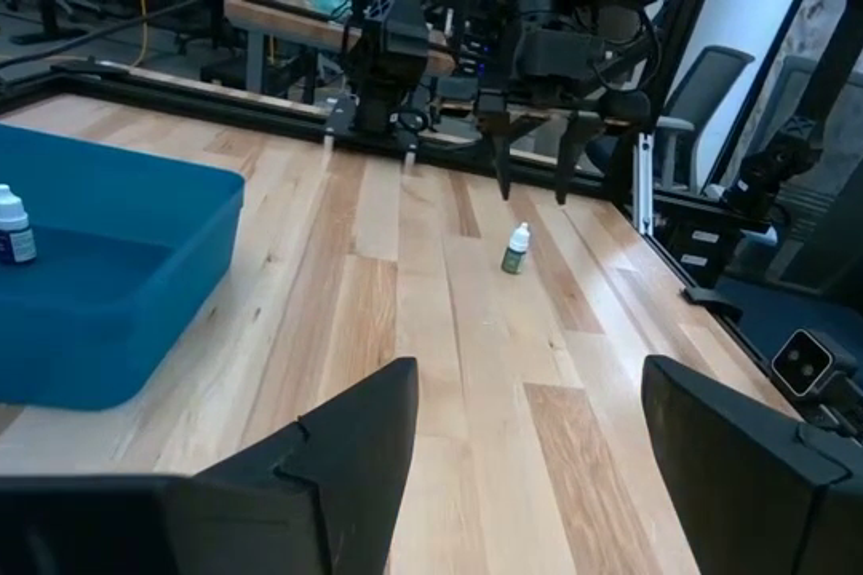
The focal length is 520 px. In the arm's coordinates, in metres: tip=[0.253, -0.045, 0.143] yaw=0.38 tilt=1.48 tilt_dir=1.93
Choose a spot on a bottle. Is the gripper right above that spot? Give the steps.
Bottle: at (10, 221)
Where the gripper would land: below the picture
Gap right in the picture ~ -0.286 m
Gap up in the picture ~ 0.208 m
Picture right, in the arm's axes = (cos(yaw), sin(yaw)) = (cos(0.38), sin(0.38)) = (0.929, 0.371)
Picture up, in the arm's axes = (-sin(yaw), cos(yaw)) = (-0.371, 0.929)
Move = gap right * picture right + gap up * picture up = -0.286 * (0.929, 0.371) + 0.208 * (-0.371, 0.929) = (-0.343, 0.087) m
New position = tip + move = (0.253, -0.045) + (-0.343, 0.087) = (-0.090, 0.042) m
Distance to move = sqrt((-0.343)**2 + 0.087**2) = 0.354 m
Lined up (within 0.02 m)? 0.354 >= 0.02, so no
